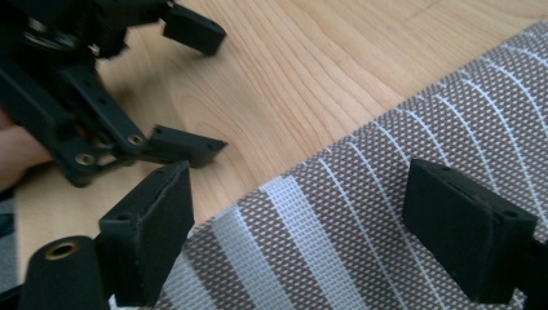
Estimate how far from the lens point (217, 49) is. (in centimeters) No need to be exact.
21 centimeters.
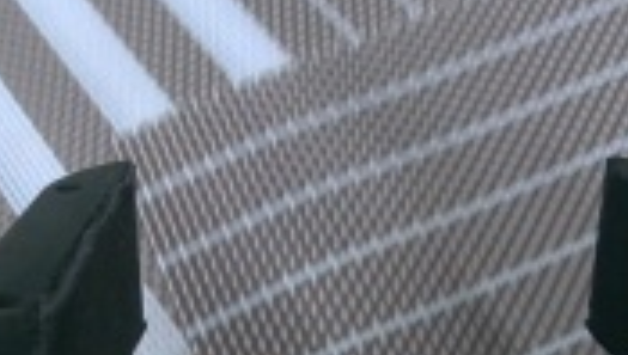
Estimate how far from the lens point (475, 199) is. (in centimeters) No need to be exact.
13 centimeters.
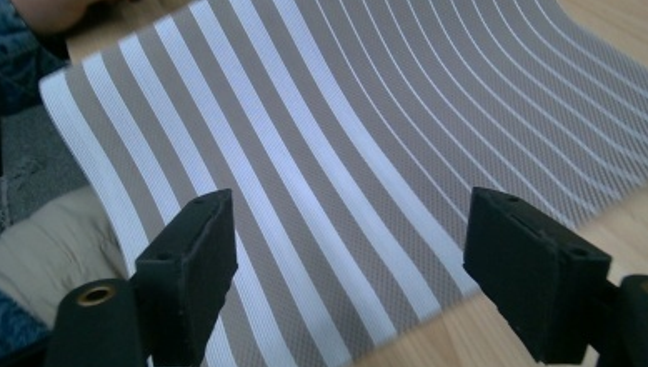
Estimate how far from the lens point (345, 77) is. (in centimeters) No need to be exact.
23 centimeters.
